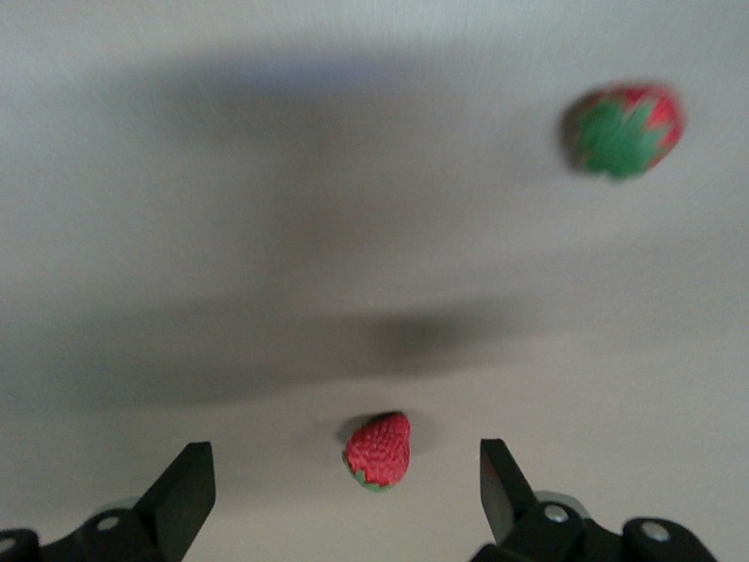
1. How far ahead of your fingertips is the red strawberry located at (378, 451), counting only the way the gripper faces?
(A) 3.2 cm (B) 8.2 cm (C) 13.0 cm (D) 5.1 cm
D
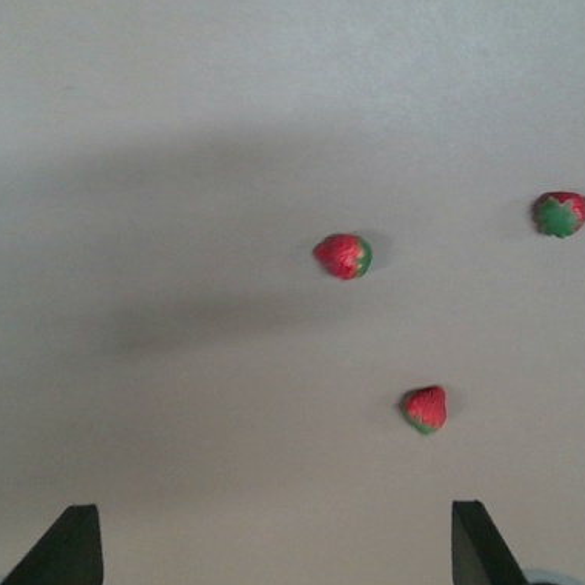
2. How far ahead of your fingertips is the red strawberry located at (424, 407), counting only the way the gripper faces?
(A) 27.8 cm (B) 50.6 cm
A
